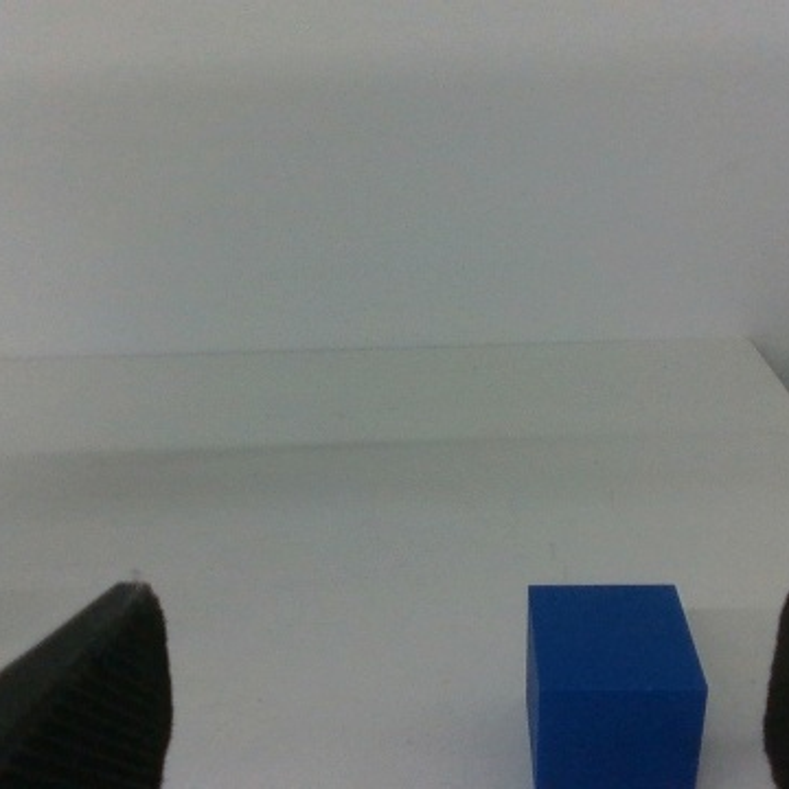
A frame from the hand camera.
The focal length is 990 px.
I can touch the blue cube with my fingertips by moving 5.3 cm right, 10.9 cm down and 14.9 cm forward.
